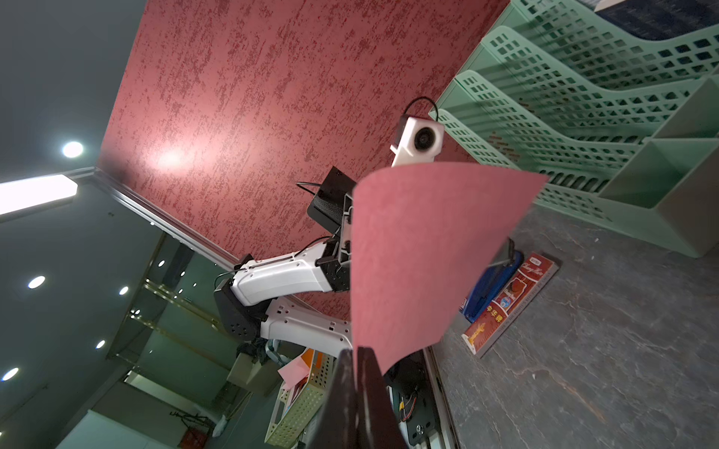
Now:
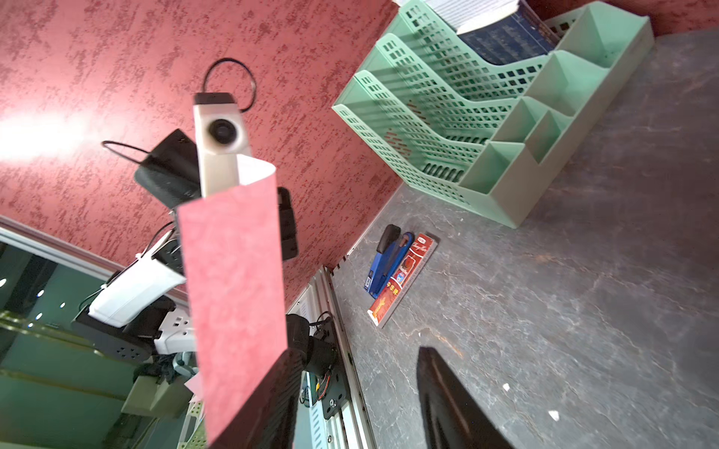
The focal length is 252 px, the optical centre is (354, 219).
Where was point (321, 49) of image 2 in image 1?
[417, 56]
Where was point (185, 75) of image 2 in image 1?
[295, 95]
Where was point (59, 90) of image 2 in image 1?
[208, 117]
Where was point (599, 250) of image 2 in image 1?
out of view
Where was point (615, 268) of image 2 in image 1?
out of view
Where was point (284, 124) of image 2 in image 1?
[376, 134]
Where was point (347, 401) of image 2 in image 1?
[436, 432]
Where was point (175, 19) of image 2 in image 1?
[290, 49]
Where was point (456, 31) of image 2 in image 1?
[594, 8]
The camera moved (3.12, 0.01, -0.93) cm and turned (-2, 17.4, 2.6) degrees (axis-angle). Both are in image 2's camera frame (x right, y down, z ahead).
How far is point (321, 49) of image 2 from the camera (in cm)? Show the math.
Same point in image 1: (417, 56)
Lens distortion: small, but non-square pixels can throw off triangulation
Depth ≈ 61.3 cm
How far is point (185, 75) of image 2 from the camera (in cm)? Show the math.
Same point in image 1: (295, 95)
Lens distortion: small, but non-square pixels can throw off triangulation
Depth ≈ 56.6 cm
